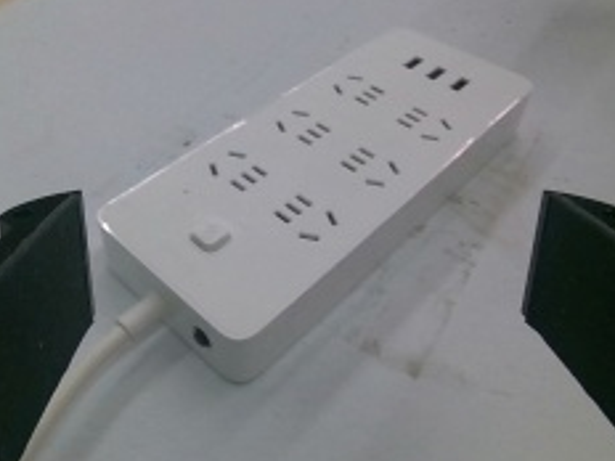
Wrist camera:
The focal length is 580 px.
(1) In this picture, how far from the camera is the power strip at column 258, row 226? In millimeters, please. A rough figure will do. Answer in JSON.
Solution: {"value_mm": 225}
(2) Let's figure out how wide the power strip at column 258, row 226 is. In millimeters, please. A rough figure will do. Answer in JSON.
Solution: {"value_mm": 88}
